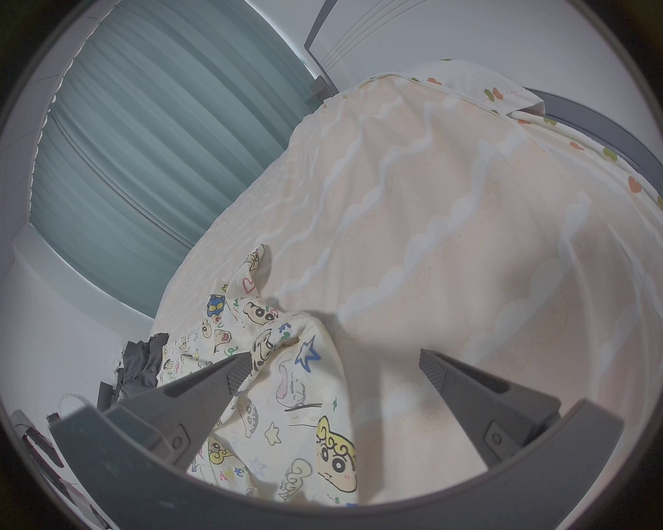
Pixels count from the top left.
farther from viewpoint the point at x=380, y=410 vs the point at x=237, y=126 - the point at x=237, y=126
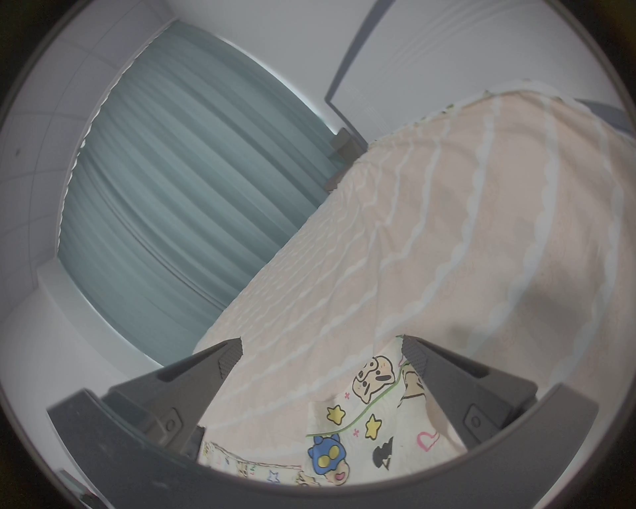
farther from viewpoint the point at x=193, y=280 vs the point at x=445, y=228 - the point at x=193, y=280
